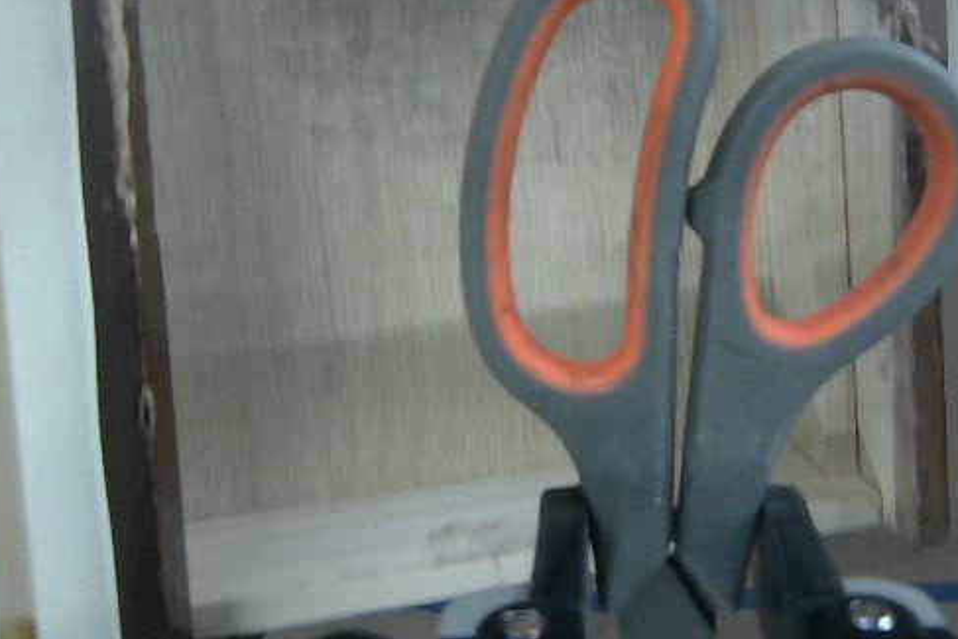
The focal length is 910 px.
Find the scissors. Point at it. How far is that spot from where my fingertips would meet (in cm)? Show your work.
Where the fingertips would meet: pixel (670, 546), depth ~ 16.0 cm
Scissors: pixel (669, 549), depth ~ 14.6 cm
Ahead = object depth - fingertip depth = 14.6 - 16.0 = -1.4 cm
Right of the fingertips ~ -0.1 cm
Down from the fingertips ~ -0.5 cm
Total distance = sqrt(ahead**2 + right**2 + down**2) = sqrt((-1.4)**2 + (-0.1)**2 + (-0.5)**2) = 1.5 cm
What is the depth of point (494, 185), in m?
0.143
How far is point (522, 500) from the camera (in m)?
0.265
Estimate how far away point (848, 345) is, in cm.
14.0
